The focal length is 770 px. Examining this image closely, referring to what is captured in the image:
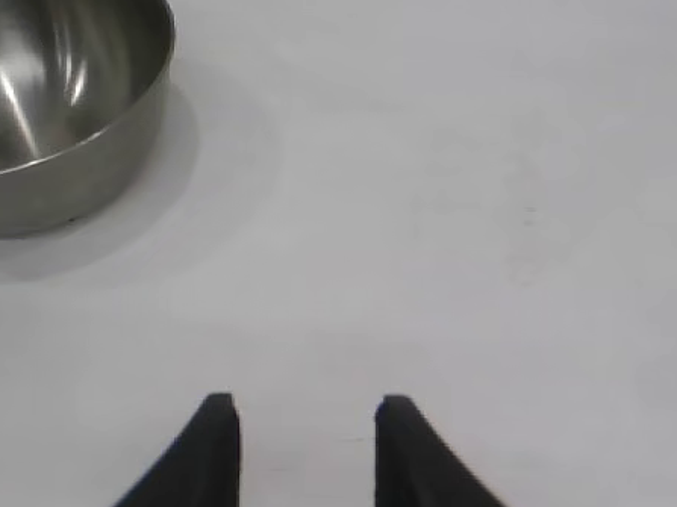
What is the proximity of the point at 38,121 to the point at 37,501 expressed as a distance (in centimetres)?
20.3

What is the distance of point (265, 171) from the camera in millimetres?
370

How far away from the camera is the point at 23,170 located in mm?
289

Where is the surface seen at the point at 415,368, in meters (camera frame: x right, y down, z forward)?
(0.030, 0.044, 0.299)

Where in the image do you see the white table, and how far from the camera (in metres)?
(503, 205), 0.356 metres

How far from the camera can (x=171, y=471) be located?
95 millimetres

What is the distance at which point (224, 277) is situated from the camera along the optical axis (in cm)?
32.7

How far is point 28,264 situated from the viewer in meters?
0.331

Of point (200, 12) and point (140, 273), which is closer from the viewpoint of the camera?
point (140, 273)

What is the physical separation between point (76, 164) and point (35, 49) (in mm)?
129

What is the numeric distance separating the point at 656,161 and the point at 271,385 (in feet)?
0.706

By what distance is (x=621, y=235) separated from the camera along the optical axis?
1.131 feet

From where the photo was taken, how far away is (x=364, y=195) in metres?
0.359

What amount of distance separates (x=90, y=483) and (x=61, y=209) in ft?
0.384

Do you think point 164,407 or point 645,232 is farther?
point 645,232

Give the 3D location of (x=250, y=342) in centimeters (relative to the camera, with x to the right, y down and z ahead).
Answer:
(-3.5, 3.5, 30.6)

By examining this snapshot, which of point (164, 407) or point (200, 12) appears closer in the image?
point (164, 407)

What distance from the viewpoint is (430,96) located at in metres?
0.408
